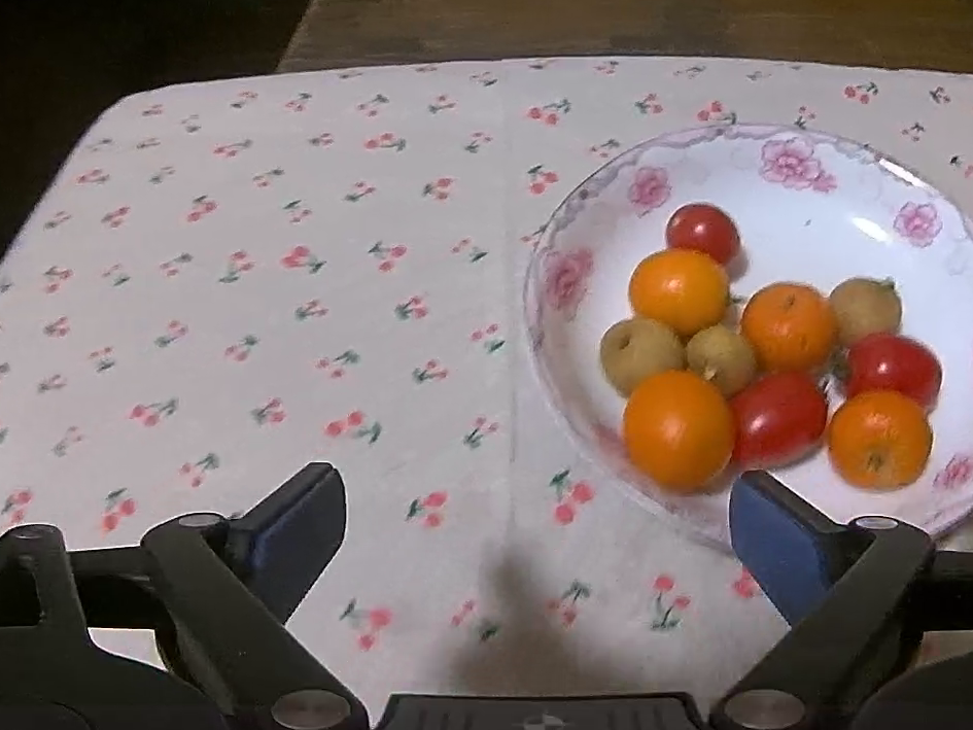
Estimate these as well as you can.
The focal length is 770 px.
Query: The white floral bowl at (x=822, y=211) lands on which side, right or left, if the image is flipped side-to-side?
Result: left
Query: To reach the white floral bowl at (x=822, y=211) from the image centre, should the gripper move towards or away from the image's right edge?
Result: towards
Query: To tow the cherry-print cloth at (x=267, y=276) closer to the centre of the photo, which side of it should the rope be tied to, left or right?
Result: right
